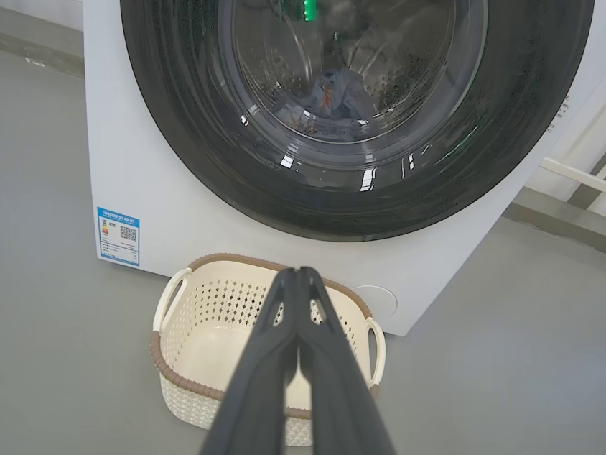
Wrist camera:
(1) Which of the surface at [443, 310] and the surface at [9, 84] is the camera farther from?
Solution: the surface at [9, 84]
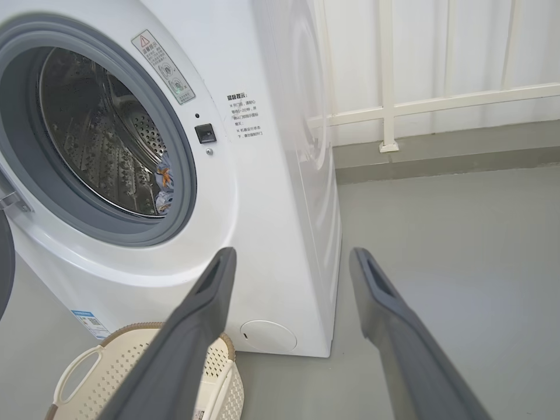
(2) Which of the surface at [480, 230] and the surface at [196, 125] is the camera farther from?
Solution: the surface at [480, 230]
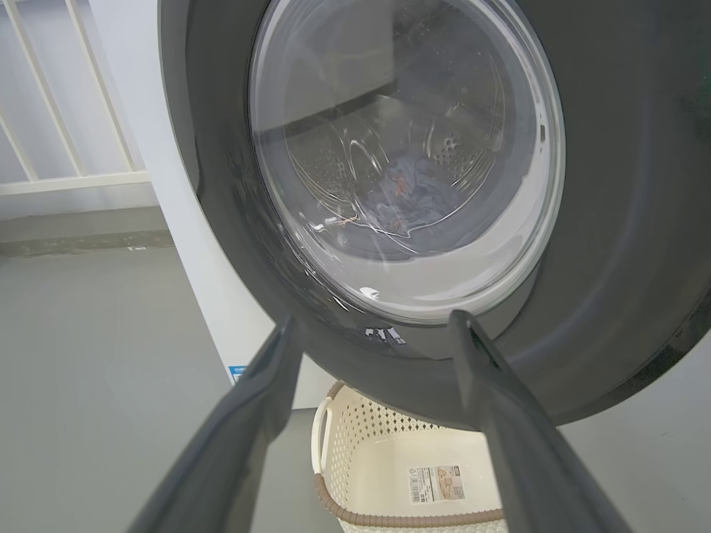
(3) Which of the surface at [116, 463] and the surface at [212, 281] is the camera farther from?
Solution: the surface at [116, 463]
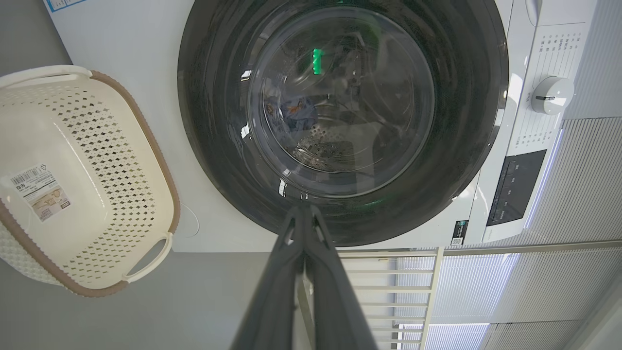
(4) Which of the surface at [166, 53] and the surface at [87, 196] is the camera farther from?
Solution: the surface at [87, 196]
